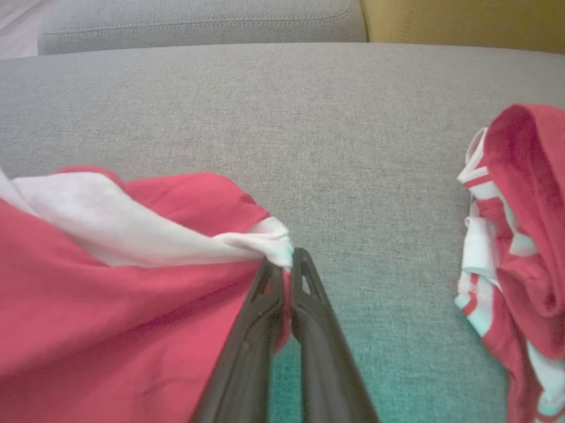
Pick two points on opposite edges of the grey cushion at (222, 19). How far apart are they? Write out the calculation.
Real span ~ 52.5 cm
Edges: (42, 27), (362, 14)
Apparent span = sqrt((362 - 42)**2 + (27 - 14)**2) = 320 px
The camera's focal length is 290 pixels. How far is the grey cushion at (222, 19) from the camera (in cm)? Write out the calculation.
Depth = focal length * real span / apparent span = 290 * 52.5 / 320 = 47.6 cm
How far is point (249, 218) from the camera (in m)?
0.111
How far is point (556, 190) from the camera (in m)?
0.102
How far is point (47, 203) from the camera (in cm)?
9.5
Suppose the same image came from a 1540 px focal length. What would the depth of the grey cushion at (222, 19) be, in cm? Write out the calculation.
Depth = focal length * real span / apparent span = 1540 * 52.5 / 320 = 252.7 cm
